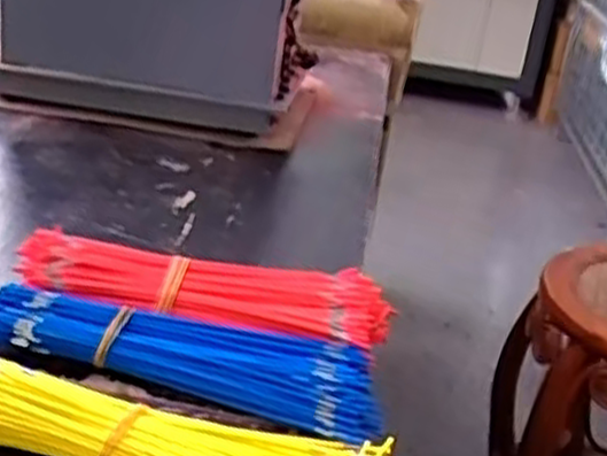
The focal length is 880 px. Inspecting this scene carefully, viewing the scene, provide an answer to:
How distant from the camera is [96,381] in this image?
0.538 meters

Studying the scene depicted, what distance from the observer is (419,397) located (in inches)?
55.02

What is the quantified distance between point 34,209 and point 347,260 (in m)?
0.269

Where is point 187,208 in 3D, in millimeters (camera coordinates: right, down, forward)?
(-101, -17, 769)

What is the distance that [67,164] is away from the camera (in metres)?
0.817

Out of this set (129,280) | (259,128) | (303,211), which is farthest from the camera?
(259,128)

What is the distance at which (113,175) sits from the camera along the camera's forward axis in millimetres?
802

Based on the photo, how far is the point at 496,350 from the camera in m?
1.540

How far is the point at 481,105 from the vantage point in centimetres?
262.4

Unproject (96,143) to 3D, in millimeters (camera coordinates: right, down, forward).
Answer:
(-204, -84, 873)

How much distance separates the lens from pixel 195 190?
80.2 cm

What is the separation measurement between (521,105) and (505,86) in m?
0.077

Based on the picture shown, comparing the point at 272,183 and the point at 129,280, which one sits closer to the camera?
the point at 129,280

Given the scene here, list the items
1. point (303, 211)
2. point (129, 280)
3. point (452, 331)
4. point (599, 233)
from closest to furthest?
point (129, 280), point (303, 211), point (452, 331), point (599, 233)

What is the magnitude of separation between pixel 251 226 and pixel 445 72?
1.907 meters

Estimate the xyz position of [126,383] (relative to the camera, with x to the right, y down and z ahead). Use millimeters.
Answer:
(-106, 93, 536)

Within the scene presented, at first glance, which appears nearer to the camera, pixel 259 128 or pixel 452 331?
pixel 259 128

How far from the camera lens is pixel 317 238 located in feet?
2.589

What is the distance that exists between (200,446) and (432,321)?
121.6cm

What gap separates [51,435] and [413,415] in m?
0.968

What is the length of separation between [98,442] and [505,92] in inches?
93.76

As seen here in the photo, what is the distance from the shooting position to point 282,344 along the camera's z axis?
0.562 metres

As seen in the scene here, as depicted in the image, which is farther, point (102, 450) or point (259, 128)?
point (259, 128)
